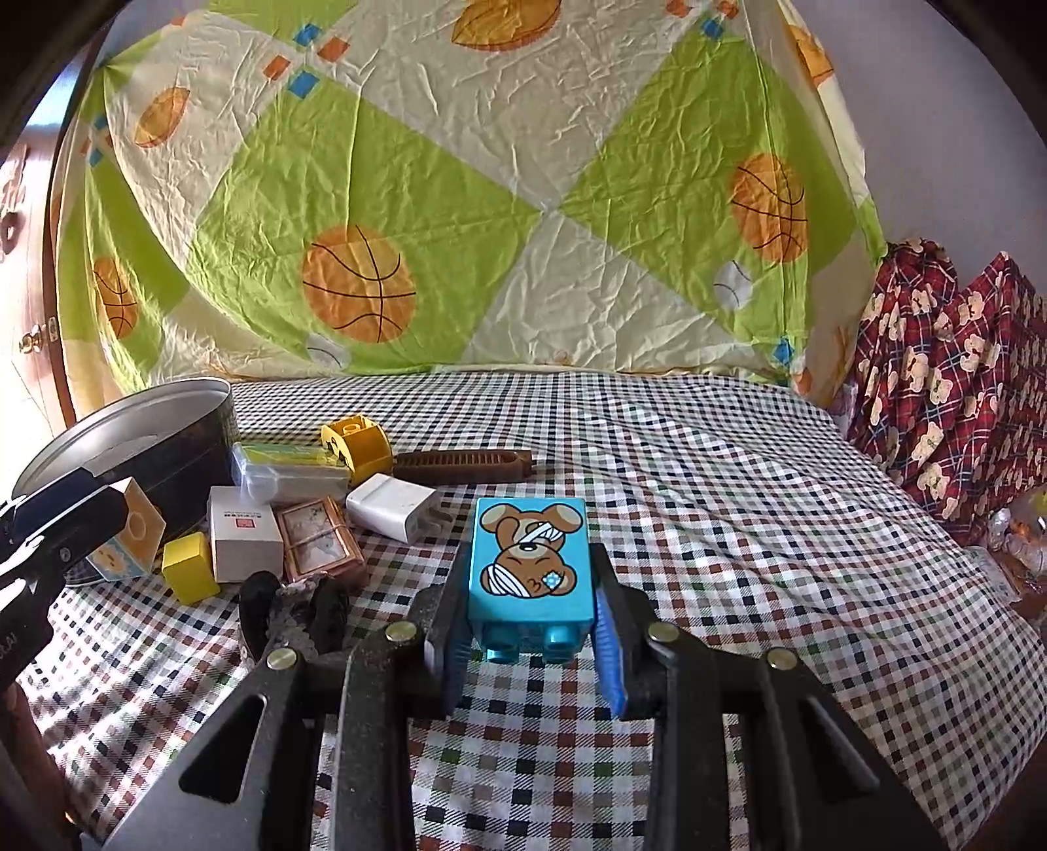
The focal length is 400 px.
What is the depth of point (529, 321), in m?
0.483
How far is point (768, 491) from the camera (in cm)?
27.4
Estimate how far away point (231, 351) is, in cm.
48.2
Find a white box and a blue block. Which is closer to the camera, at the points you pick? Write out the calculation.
White box: pixel (245, 533), depth ≈ 17.1 cm
Blue block: pixel (529, 571), depth ≈ 9.9 cm
Comparison: 9.9 < 17.1
Answer: blue block
